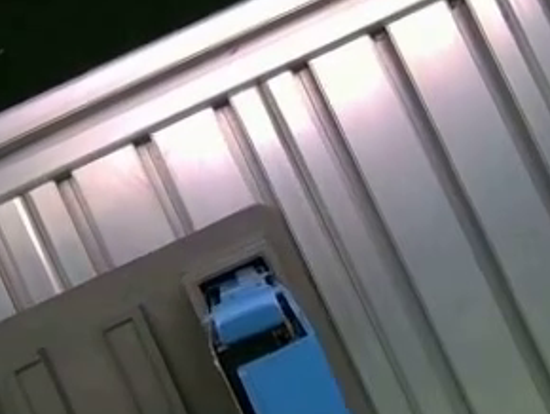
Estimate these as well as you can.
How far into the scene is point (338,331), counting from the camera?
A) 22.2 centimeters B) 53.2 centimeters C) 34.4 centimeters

C

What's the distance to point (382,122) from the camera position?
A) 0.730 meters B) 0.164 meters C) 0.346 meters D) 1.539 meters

C

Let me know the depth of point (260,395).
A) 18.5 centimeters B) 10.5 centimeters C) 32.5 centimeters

A

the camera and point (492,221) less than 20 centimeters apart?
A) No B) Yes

A

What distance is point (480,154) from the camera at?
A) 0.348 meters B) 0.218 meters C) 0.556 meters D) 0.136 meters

A

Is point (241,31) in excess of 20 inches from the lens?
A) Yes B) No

B

